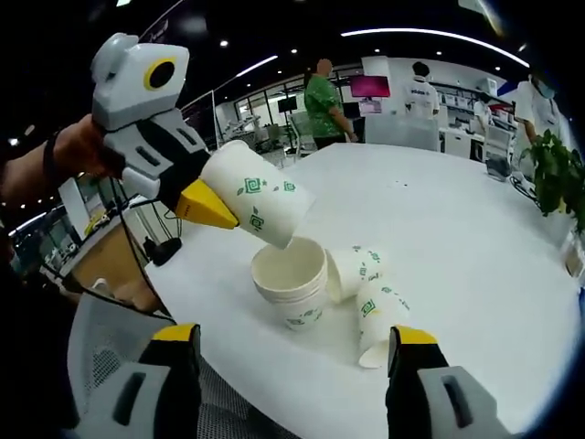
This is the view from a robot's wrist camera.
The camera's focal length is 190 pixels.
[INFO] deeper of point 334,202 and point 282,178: point 334,202
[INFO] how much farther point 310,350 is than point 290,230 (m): 0.055
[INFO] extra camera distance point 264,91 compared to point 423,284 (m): 4.010
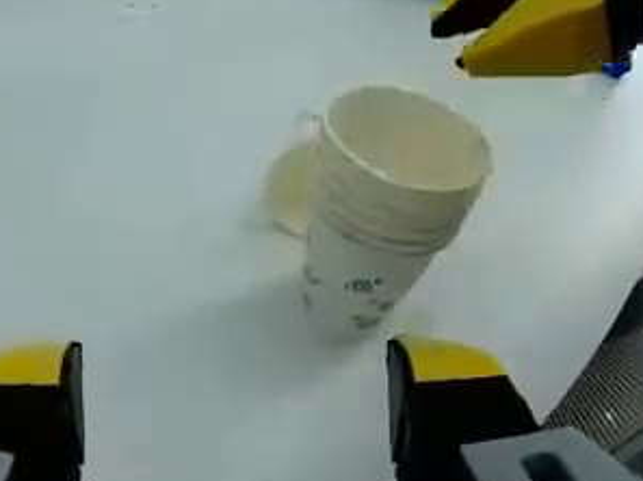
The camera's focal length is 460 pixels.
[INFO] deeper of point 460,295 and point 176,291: point 460,295
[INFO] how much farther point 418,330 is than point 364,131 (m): 0.053
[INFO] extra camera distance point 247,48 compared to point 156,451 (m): 0.275
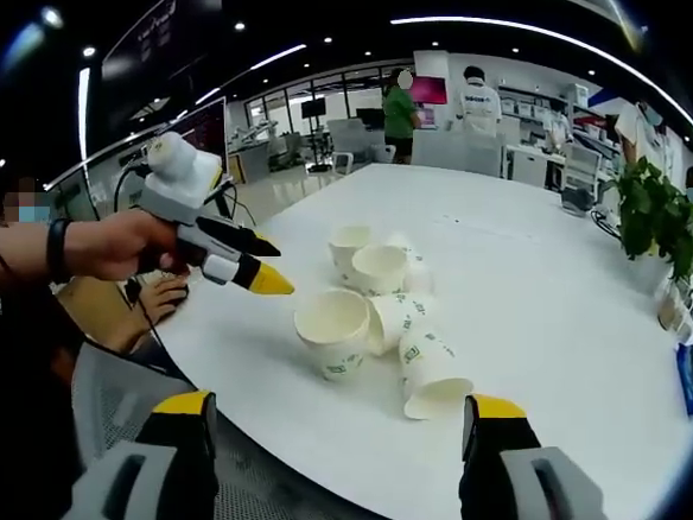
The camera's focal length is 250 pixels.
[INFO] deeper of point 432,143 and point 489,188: point 432,143
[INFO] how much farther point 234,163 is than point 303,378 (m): 3.701
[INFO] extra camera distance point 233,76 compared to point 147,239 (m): 3.322
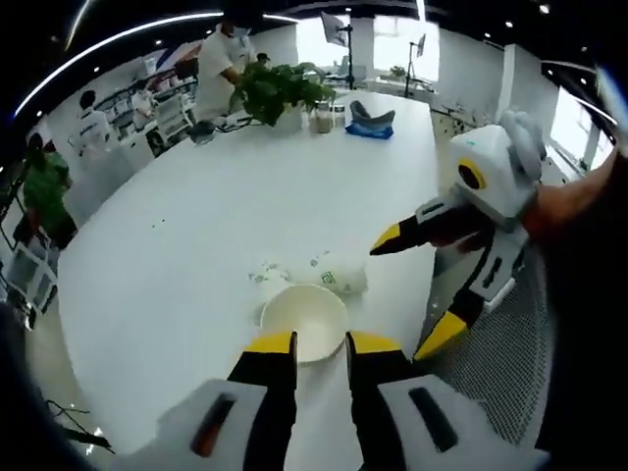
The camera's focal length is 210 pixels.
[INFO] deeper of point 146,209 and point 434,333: point 146,209
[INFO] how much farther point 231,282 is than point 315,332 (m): 0.146
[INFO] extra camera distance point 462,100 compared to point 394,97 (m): 1.591
